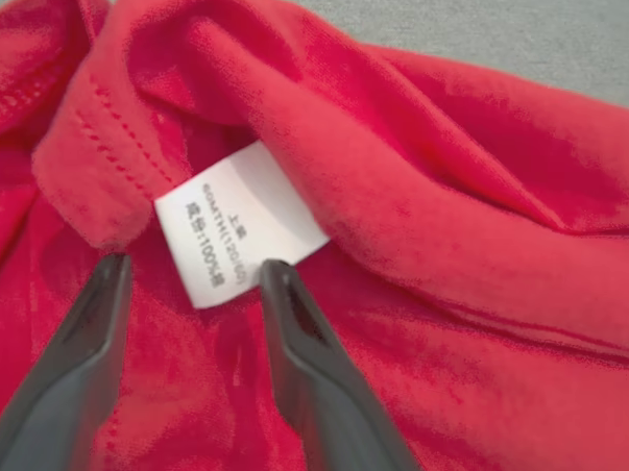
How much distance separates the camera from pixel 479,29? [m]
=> About 0.228 m
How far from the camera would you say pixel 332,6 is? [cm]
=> About 19.9 cm
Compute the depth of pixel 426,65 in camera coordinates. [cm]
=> About 12.1 cm
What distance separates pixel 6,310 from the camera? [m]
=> About 0.100 m
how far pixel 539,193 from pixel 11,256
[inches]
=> About 4.8 in
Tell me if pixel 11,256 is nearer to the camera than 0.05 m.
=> No
